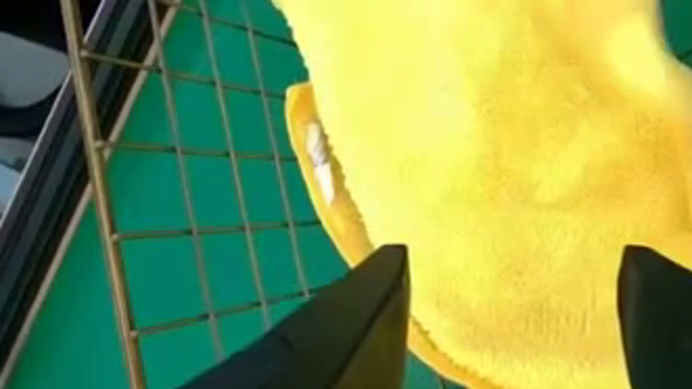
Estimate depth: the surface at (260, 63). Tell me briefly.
Close to 33.9cm.
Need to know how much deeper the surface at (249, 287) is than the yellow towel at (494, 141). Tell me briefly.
Something like 5.4cm.
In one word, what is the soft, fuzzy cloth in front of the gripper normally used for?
Drying
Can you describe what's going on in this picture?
A gripper with two dark fingers is positioned over soft, fuzzy yellow cloth that fills much of the view. To the left is a metal wire grid above a flat green surface. A dark rail runs along the far left edge.
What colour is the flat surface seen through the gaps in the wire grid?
Green, slightly teal
